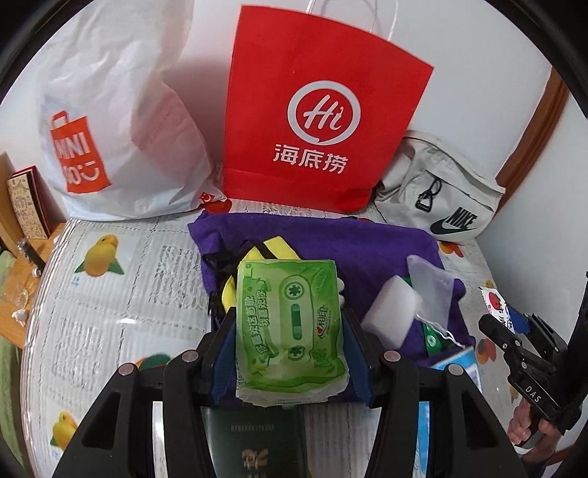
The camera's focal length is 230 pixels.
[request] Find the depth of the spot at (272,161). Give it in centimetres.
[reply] roughly 27.7 centimetres
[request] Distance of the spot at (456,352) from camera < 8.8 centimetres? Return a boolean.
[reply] false
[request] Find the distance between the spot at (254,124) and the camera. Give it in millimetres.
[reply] roughly 233 millimetres
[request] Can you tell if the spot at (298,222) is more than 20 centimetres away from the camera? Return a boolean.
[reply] true
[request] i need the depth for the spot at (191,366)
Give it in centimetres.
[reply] roughly 6.9 centimetres
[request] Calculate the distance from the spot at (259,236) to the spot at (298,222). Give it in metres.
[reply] roughly 0.052 metres
